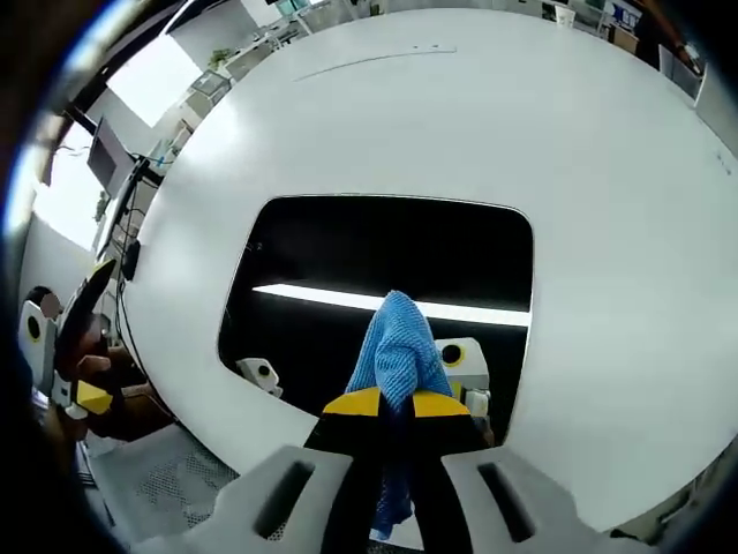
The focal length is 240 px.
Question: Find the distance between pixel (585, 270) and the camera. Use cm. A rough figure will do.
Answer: 12

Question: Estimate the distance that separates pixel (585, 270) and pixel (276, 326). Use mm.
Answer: 215

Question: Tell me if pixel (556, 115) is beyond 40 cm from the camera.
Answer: nope

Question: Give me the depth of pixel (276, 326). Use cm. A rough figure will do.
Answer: 16

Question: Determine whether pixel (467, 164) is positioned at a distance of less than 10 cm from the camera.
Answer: nope

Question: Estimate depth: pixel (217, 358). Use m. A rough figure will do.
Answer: 0.17

